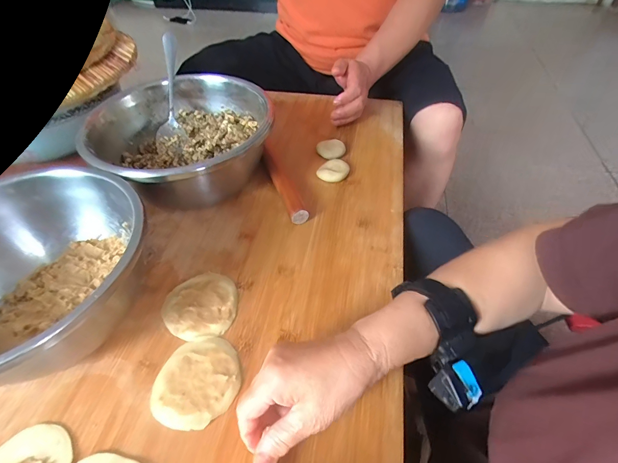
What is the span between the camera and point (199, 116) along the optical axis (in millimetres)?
527

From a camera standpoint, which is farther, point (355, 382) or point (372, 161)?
point (372, 161)

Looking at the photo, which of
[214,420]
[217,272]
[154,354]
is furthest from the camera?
[217,272]

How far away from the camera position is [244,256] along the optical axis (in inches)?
16.09

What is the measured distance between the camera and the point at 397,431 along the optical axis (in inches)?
11.21

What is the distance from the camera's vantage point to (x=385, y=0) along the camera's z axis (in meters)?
0.646

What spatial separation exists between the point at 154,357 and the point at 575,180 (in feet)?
5.147

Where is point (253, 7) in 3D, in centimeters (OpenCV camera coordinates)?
(-37.9, -152.7, 225.1)

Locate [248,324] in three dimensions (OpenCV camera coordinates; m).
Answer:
(-0.064, 0.099, 0.352)

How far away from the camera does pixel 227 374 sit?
0.312 m

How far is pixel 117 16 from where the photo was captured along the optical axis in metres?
2.210

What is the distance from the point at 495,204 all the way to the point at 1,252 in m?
1.305

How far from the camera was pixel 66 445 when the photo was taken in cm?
27.9

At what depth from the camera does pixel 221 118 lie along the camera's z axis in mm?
523

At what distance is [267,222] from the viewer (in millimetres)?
445

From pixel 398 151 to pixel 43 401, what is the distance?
548 millimetres

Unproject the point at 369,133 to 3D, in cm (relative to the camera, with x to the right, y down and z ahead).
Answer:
(10.5, -17.1, 57.7)

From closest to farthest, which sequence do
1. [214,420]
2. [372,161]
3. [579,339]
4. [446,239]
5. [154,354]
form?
[579,339] → [214,420] → [154,354] → [446,239] → [372,161]

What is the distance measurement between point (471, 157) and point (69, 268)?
1.303 metres

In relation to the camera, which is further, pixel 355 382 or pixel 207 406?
pixel 207 406

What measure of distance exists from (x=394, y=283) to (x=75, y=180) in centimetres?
37.8

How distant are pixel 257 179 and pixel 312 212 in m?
0.111

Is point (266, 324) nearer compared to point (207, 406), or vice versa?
point (207, 406)
